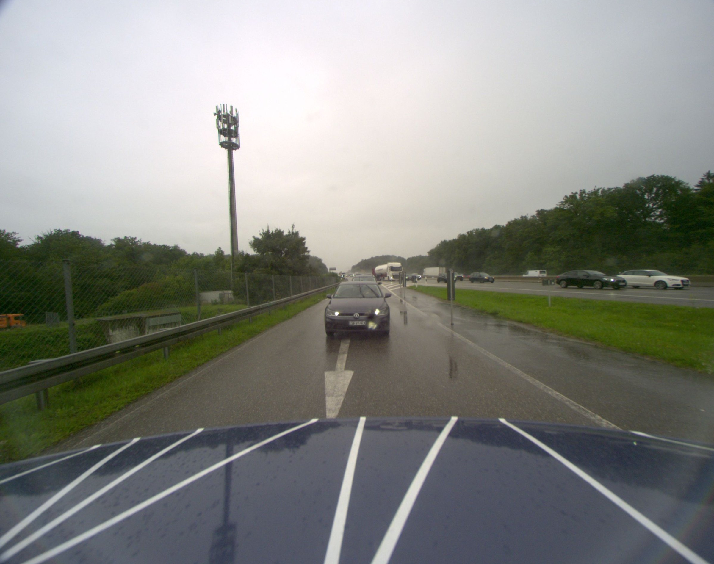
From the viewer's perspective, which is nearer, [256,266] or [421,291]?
[421,291]

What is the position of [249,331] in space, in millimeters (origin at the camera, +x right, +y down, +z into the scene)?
(-3335, 1551, 8506)

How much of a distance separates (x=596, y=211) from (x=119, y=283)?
4960 inches

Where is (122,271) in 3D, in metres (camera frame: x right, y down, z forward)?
(-63.88, -2.80, 75.27)

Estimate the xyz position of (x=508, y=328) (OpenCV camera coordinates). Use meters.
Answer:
(4.71, 1.44, 8.30)

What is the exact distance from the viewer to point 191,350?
20.9ft

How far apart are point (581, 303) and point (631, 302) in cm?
177

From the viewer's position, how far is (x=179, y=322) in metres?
41.0

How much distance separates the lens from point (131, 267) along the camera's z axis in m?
77.9

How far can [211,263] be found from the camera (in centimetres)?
6494

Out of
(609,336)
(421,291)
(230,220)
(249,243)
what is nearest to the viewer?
(609,336)

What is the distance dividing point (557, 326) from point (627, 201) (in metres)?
101

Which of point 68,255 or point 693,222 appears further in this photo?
point 693,222

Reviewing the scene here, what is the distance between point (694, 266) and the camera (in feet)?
190

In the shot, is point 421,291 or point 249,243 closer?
point 421,291

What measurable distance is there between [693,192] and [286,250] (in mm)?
111296

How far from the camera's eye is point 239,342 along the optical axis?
7301 mm

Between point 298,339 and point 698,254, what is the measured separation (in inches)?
3602

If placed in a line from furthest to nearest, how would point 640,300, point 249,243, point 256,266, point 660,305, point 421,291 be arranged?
point 249,243 > point 256,266 > point 421,291 > point 640,300 > point 660,305

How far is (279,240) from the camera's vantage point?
24.7 m

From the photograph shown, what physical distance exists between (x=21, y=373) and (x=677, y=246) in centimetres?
12736

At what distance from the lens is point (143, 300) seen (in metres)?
47.2

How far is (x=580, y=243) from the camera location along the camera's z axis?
75.6 metres
